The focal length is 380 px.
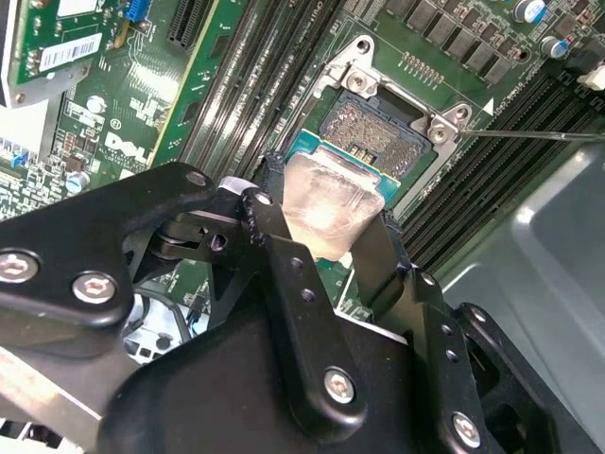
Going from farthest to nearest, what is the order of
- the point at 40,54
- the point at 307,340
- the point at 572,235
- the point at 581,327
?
the point at 572,235
the point at 581,327
the point at 40,54
the point at 307,340

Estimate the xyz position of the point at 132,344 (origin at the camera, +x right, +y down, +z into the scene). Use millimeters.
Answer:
(-125, 89, 277)

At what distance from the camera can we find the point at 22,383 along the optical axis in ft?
0.18

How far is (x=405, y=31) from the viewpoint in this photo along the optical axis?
0.15 meters

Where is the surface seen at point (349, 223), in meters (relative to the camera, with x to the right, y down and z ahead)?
(0.020, -0.001, 0.151)

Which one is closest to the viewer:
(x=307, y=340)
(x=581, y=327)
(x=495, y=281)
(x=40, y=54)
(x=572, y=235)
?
(x=307, y=340)

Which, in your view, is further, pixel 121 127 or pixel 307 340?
pixel 121 127

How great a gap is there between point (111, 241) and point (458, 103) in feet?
0.52

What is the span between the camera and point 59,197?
20.3 centimetres

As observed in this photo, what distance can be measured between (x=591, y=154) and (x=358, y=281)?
0.452ft

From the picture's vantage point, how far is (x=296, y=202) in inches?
5.70

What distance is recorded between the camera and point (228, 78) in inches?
6.44

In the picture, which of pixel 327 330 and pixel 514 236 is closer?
pixel 327 330

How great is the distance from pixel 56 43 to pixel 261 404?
114 mm

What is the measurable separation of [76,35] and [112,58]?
0.05m

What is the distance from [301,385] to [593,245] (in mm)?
163

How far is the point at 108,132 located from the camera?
0.596ft

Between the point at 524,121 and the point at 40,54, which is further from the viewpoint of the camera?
the point at 524,121

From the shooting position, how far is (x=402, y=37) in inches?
6.11

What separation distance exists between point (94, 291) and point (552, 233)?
19.8cm

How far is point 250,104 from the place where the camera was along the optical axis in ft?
0.56

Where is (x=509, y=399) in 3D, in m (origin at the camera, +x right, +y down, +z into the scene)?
(0.052, 0.043, 0.092)

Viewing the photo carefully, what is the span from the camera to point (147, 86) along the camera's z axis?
16.9 cm
